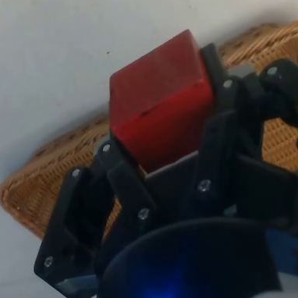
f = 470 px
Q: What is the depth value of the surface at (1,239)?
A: Somewhere near 0.675 m.
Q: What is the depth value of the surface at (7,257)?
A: Somewhere near 0.704 m.
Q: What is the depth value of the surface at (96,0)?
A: Somewhere near 0.457 m.
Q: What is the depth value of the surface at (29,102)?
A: Somewhere near 0.524 m.
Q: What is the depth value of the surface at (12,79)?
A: Somewhere near 0.503 m.
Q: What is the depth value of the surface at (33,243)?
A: Somewhere near 0.688 m.
